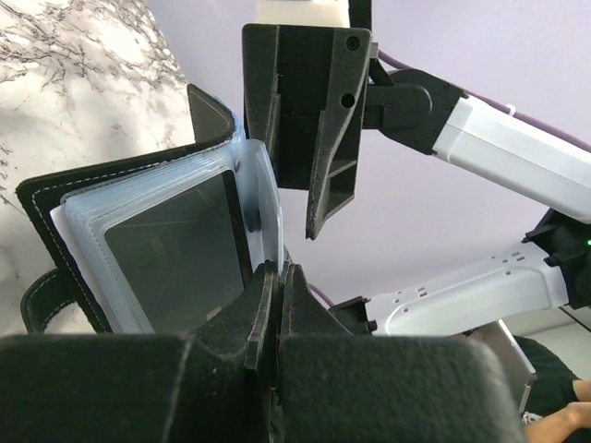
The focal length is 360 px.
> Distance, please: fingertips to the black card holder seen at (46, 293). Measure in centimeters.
14 cm.
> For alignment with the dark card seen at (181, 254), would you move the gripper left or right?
Left.
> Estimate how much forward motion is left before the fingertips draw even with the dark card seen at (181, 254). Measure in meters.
0.01 m.
